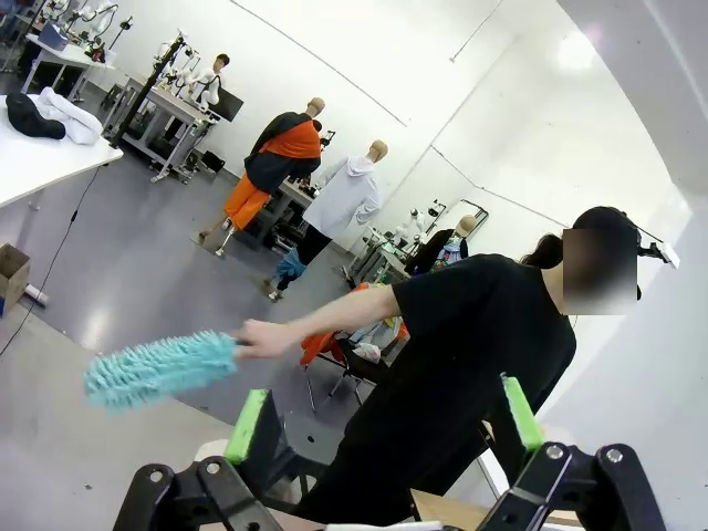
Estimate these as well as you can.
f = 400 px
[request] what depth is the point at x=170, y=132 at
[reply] 4848mm
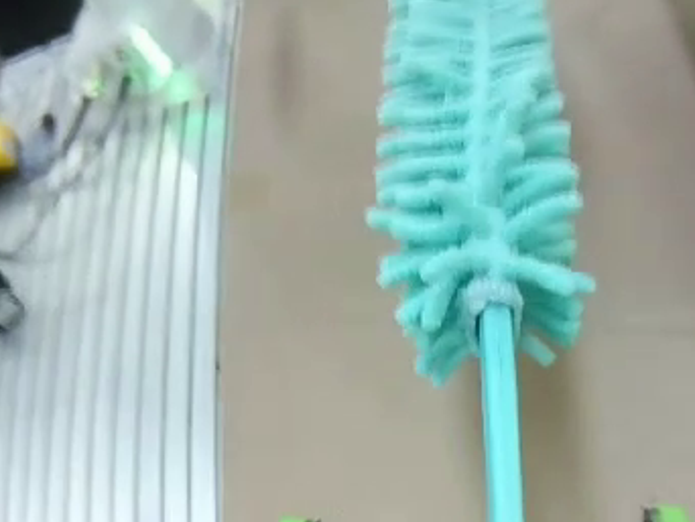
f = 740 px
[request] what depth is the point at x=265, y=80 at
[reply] 733mm
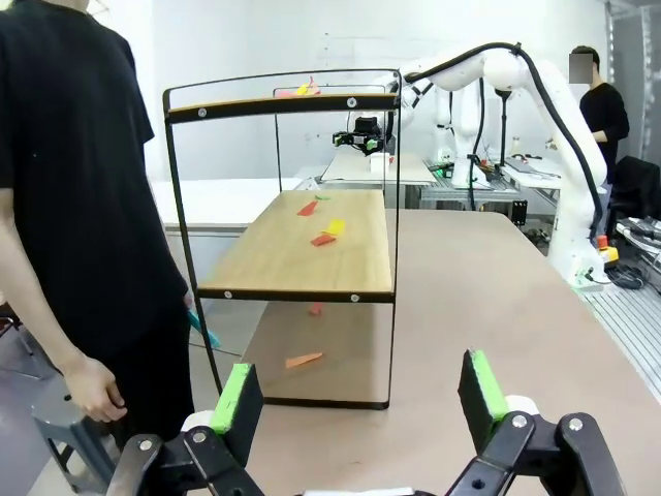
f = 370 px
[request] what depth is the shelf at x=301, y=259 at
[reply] 421mm
